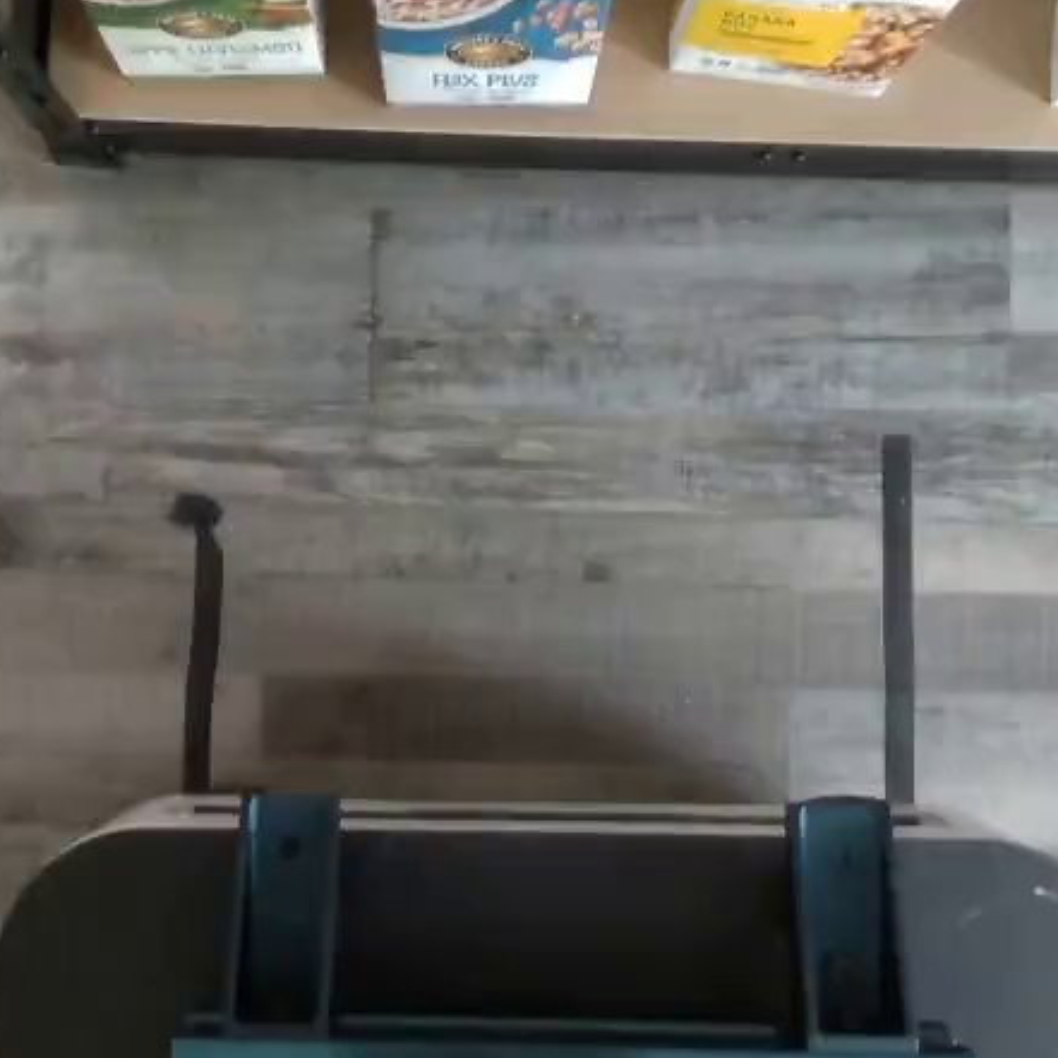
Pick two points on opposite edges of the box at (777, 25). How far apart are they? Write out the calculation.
Real size ≈ 14.2 cm
Endpoints: (675, 25), (936, 25)
Apparent size = 936 - 675 = 261 px
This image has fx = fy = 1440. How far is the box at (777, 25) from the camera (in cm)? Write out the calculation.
Depth = focal length * real size / apparent size = 1440 * 14.2 / 261 = 78.3 cm
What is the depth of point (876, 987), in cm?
58.9
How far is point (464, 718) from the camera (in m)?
0.97
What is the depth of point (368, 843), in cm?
64.6
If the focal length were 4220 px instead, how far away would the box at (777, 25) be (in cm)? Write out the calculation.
Depth = focal length * real size / apparent size = 4220 * 14.2 / 261 = 229.6 cm
